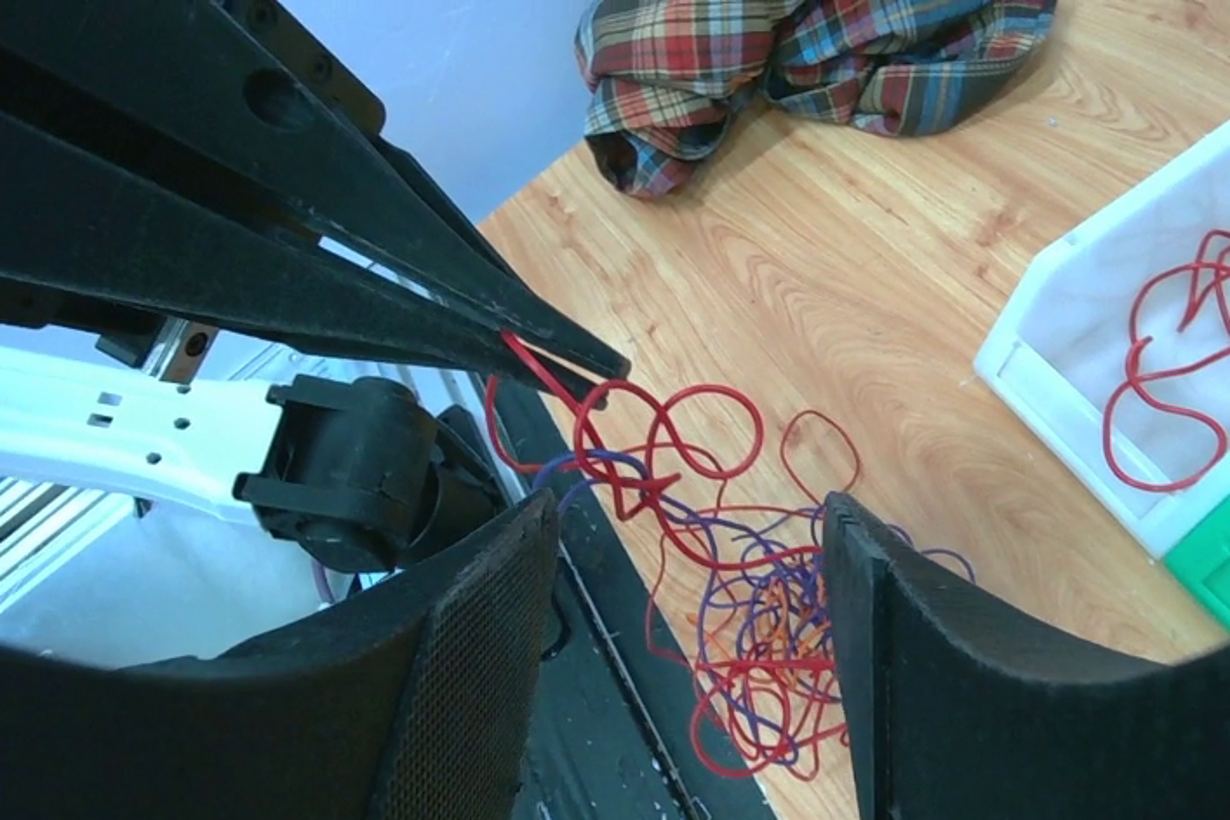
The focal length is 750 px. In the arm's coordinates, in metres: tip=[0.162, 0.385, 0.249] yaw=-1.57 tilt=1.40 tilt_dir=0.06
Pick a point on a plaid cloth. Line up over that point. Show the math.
Plaid cloth: pixel (874, 65)
Spot straight below the gripper: (895, 697)
Gap right in the picture ≈ 0.038 m (as if seen from straight overhead; perspective puts the point's pixel left of the landing spot)
Gap up in the picture ≈ 0.376 m
Picture right, in the arm's axes = (cos(yaw), sin(yaw)) = (cos(-1.57), sin(-1.57)) = (0.001, -1.000)
Picture up, in the arm's axes = (-sin(yaw), cos(yaw)) = (1.000, 0.001)
Move = gap right × picture right + gap up × picture up = 0.038 × (0.001, -1.000) + 0.376 × (1.000, 0.001) = (0.376, -0.038) m
New position = tip + move = (0.162, 0.385) + (0.376, -0.038) = (0.538, 0.347) m
Length of the move = √(0.376² + (-0.038)²) = 0.378 m
Lined up before the move (within 0.02 m)? 0.378 ≥ 0.02, so no
